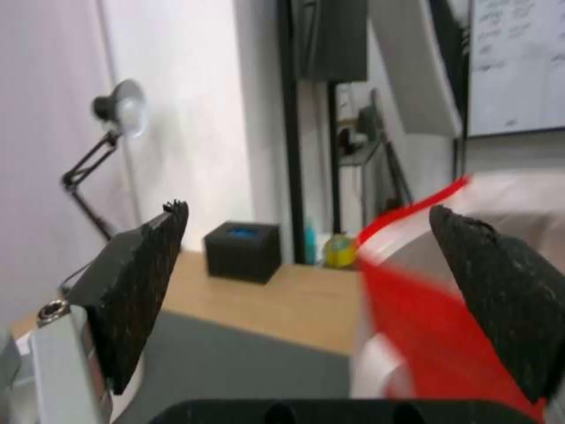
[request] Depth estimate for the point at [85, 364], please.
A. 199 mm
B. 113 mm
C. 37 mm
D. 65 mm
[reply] D. 65 mm
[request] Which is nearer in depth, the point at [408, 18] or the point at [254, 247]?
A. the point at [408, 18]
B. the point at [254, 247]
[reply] B. the point at [254, 247]
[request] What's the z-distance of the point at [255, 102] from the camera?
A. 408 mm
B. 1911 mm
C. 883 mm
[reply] C. 883 mm
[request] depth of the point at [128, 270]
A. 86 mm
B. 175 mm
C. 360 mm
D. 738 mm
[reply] A. 86 mm
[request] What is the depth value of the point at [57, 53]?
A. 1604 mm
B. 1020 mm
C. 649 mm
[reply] B. 1020 mm
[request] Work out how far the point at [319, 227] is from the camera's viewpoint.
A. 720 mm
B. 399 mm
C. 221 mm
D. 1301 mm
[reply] D. 1301 mm
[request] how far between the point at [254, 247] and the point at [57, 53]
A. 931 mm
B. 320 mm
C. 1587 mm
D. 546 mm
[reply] A. 931 mm
